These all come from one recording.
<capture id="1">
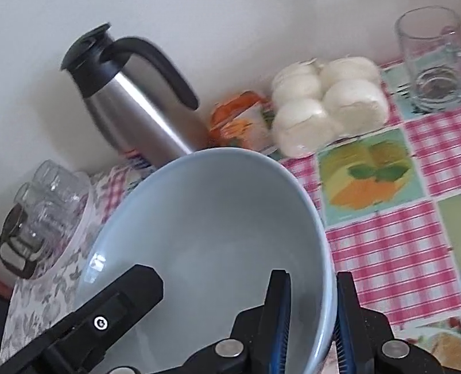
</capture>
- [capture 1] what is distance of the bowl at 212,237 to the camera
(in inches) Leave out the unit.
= 6.1
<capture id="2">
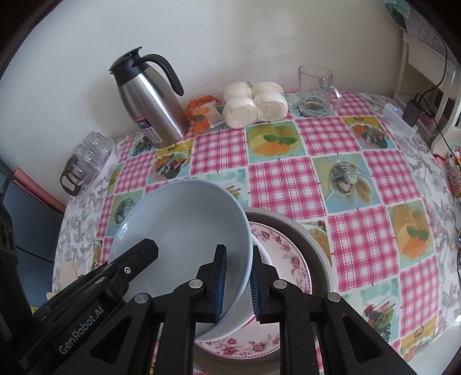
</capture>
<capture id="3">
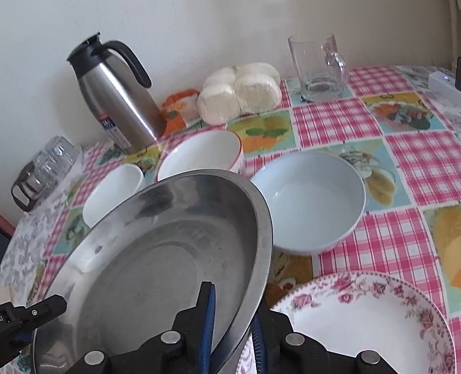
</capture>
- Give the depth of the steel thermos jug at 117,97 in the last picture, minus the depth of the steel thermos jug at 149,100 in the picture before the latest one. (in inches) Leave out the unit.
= 4.7
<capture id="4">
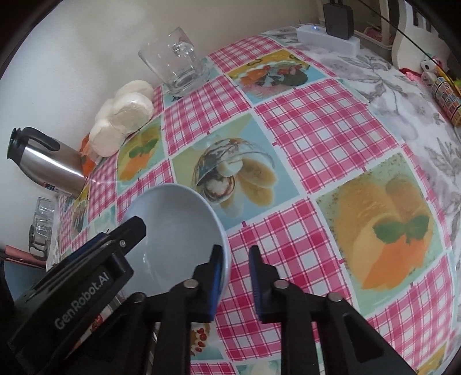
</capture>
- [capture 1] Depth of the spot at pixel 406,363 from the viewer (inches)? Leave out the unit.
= 2.6
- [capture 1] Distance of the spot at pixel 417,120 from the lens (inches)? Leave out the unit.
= 15.5
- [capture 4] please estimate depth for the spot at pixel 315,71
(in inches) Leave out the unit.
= 6.9
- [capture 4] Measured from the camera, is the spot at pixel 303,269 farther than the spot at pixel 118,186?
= nope
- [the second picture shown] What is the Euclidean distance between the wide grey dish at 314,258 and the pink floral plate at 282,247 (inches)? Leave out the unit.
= 1.8
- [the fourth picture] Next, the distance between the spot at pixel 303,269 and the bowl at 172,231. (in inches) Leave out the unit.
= 4.5
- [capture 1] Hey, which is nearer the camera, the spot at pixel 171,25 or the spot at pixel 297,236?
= spot at pixel 297,236
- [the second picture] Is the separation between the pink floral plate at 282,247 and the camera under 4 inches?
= nope
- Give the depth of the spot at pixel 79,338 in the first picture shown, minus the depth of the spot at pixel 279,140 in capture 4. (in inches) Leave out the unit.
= -2.6
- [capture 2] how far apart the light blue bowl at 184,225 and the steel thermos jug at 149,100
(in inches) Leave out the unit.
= 13.5
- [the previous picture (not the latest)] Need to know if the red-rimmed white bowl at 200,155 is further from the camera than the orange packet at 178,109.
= nope
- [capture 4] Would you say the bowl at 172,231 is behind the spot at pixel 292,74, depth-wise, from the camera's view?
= nope
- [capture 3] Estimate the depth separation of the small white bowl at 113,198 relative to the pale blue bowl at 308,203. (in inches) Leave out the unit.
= 5.4
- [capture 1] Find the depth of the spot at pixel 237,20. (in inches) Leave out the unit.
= 19.6
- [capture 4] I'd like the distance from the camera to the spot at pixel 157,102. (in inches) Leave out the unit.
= 11.3
